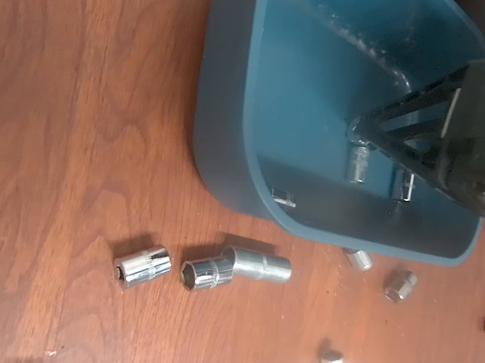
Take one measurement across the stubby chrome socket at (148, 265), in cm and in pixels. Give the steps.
Real size ≈ 2.8 cm
Opposite edges: (115, 276), (170, 258)
Size in pixels = √((170 − 115)² + (276 − 258)²) = 58 px
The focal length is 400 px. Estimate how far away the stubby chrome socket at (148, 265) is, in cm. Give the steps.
Distance from the camera = focal length × real size ÷ size in pixels = 400 × 2.8 ÷ 58 = 19.3 cm
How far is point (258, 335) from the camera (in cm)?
26.9
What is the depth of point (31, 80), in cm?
18.0
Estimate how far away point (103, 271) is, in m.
0.20
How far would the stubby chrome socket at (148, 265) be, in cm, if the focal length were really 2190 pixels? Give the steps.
Distance from the camera = focal length × real size ÷ size in pixels = 2190 × 2.8 ÷ 58 = 105.7 cm
